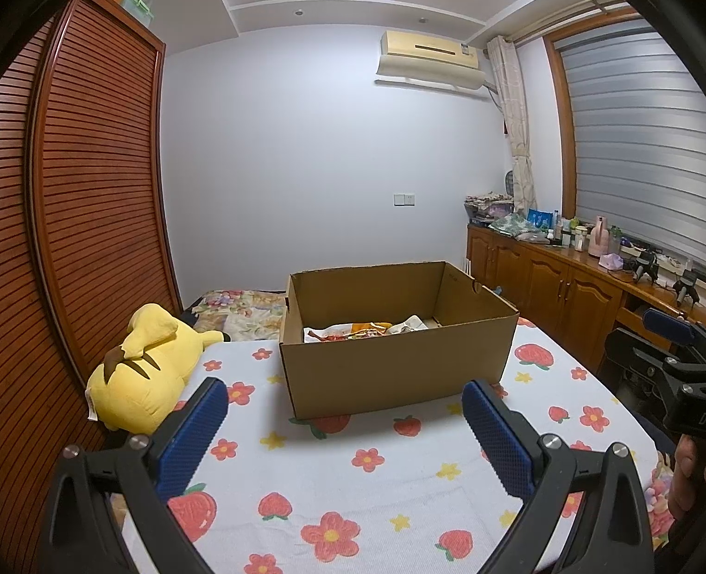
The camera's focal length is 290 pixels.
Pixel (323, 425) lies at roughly 33 cm from the camera.
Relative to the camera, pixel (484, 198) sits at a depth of 200 cm.
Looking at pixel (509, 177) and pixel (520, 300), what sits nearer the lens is pixel (520, 300).
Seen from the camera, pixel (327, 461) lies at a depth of 28 cm.
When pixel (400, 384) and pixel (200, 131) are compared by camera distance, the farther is pixel (200, 131).
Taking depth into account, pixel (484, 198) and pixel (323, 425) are 217 cm apart.
